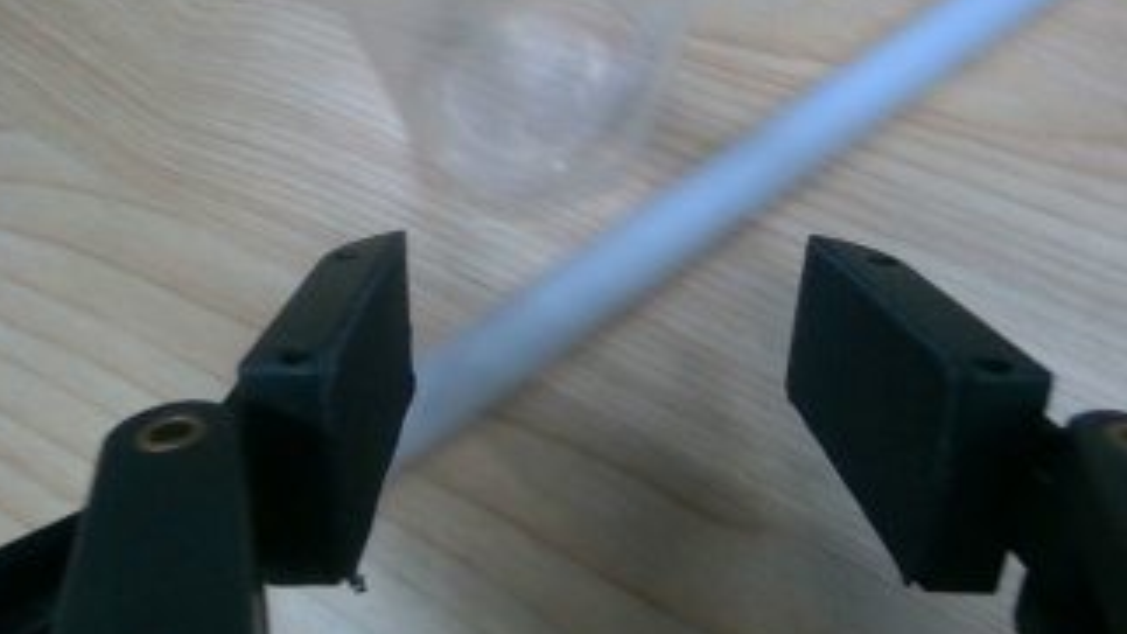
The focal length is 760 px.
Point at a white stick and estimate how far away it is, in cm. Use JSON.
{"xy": [484, 362], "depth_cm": 12.2}
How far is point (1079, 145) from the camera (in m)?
0.134
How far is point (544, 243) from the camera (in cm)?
13.4
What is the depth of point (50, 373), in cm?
13.1
